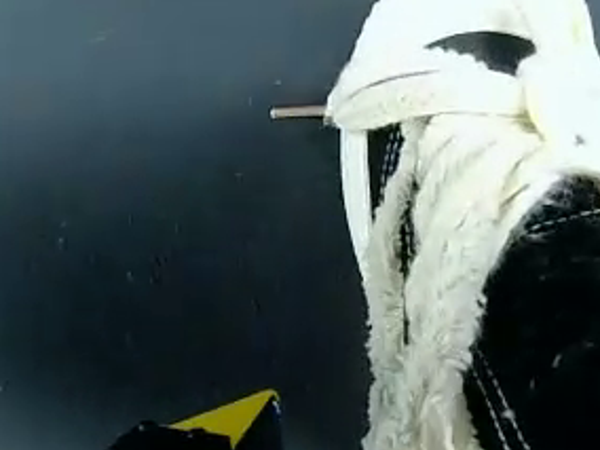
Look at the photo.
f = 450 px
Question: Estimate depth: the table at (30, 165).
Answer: 0.174 m

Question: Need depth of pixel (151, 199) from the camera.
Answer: 0.168 m

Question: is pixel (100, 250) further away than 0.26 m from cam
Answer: no

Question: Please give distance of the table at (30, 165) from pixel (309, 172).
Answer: 0.127 m

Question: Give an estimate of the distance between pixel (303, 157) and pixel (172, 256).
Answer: 0.062 m

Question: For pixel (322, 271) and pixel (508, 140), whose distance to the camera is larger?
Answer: pixel (322, 271)

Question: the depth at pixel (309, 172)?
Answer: 0.163 m

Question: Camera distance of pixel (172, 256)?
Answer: 0.166 m

